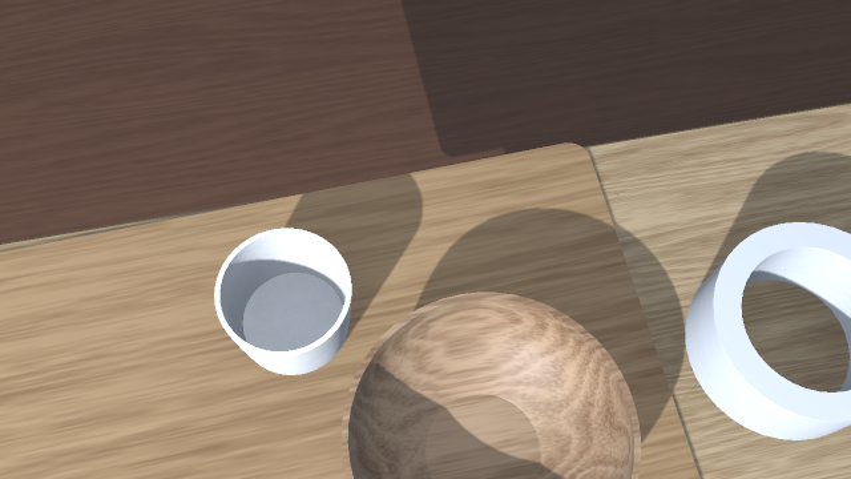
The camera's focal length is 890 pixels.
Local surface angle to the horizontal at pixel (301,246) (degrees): 86 degrees
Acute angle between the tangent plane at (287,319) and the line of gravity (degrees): 90 degrees
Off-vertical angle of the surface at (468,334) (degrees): 43 degrees
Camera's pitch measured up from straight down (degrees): 23 degrees
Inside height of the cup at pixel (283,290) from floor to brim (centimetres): 4.6 centimetres
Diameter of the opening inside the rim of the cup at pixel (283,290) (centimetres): 6.2 centimetres
